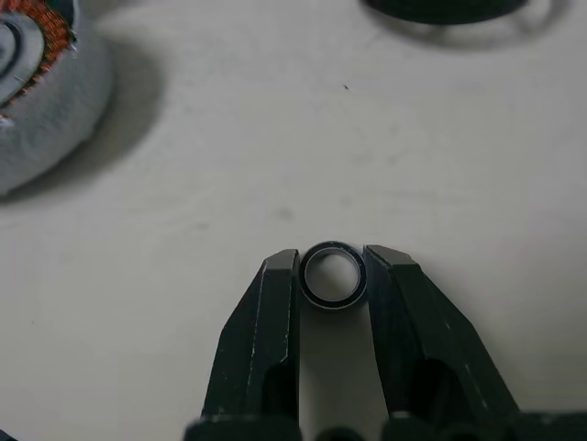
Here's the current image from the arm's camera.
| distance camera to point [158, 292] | 12 centimetres. |
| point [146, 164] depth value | 14 centimetres. |
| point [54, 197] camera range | 13 centimetres. |
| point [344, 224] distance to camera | 12 centimetres. |
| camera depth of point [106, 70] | 14 centimetres. |
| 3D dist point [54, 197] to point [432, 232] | 14 centimetres. |
